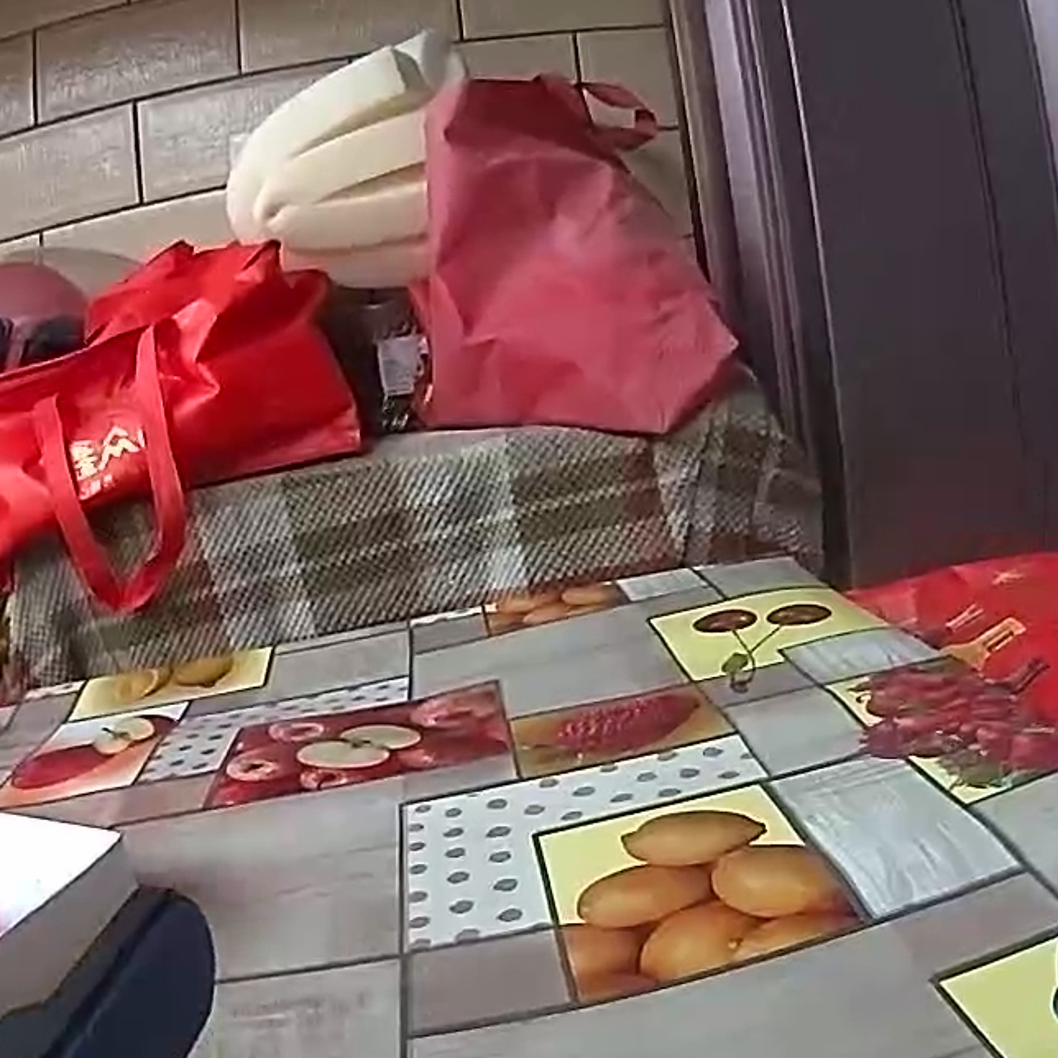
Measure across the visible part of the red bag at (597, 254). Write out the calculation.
True size ≈ 21.9 cm
Endpoints: (431, 248), (690, 258)
Size in the image = √((690 − 431)² + (258 − 248)²) = 259 px
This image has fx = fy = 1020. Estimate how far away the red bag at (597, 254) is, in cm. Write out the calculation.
Depth = focal length × true size / size in the image = 1020 × 21.9 / 259 = 86.2 cm
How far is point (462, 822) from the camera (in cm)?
42.9
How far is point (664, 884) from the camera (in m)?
0.359
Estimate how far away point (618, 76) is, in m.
1.116
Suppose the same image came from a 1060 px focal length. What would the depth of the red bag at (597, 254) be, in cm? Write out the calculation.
Depth = focal length × true size / size in the image = 1060 × 21.9 / 259 = 89.6 cm
